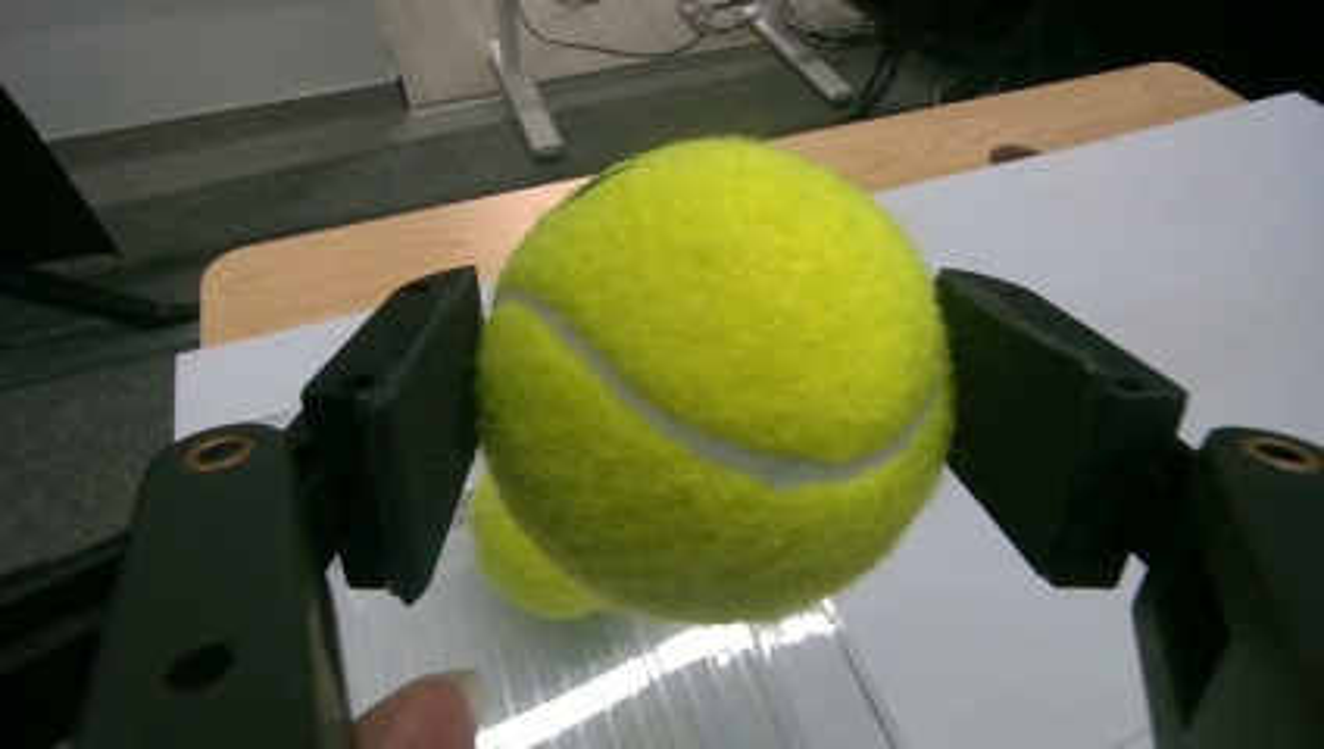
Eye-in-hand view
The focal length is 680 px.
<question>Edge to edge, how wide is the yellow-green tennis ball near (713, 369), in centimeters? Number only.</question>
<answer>6.7</answer>
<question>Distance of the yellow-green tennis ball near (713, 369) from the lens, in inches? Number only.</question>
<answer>3.2</answer>
